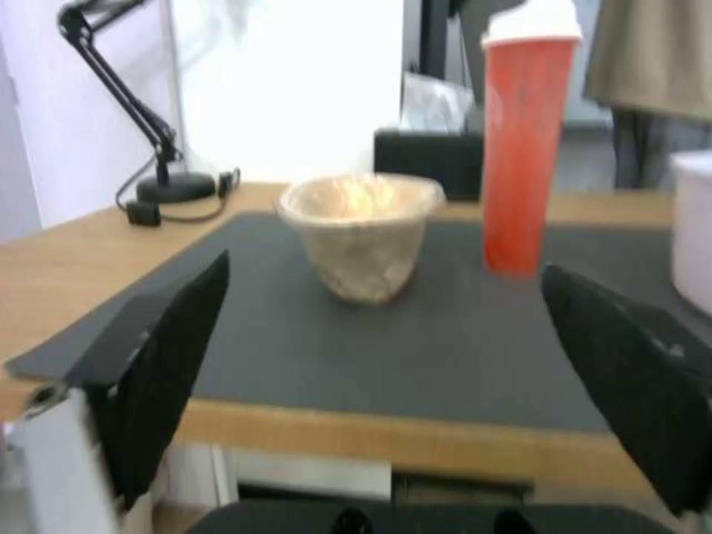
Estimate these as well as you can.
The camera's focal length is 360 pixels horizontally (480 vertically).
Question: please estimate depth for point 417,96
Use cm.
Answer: 67.1 cm

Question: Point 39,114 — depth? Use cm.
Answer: 86.1 cm

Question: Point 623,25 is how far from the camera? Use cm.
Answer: 102.9 cm

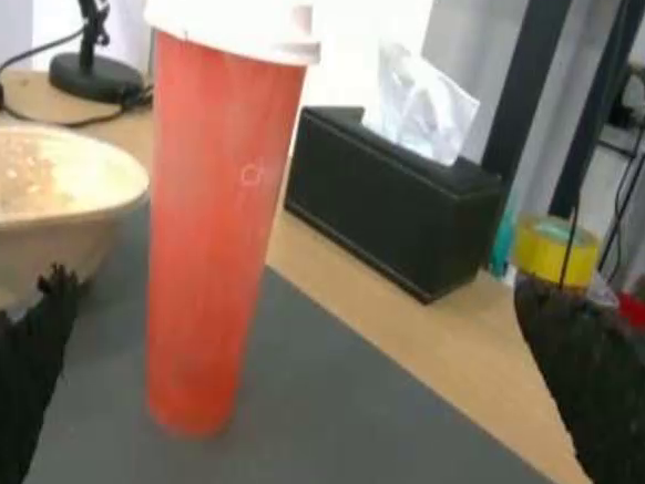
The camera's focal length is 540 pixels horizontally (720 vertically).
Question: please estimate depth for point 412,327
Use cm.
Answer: 52.9 cm

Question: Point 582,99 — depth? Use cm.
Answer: 118.3 cm

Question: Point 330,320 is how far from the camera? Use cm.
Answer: 49.2 cm

